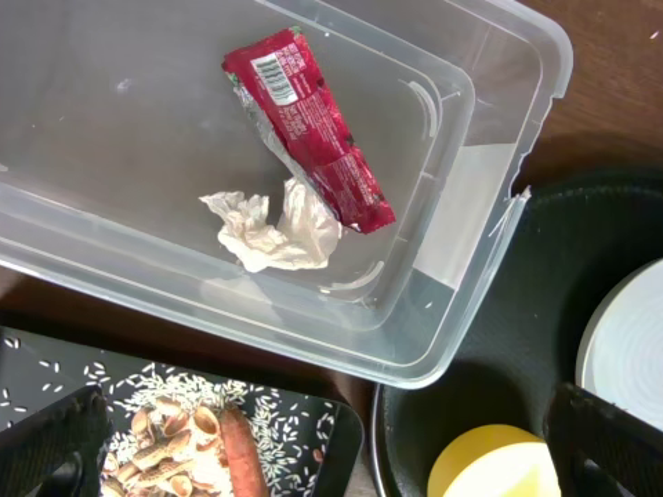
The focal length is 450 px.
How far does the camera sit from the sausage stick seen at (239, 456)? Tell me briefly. Approximately 11.9 in.
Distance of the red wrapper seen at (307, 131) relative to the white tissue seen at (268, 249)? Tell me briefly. Approximately 2.9 in.
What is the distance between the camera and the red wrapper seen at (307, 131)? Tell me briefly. That's 10.5 in.
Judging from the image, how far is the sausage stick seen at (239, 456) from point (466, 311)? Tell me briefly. Somewhere around 7.4 in.
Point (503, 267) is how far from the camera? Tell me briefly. About 12.9 in.
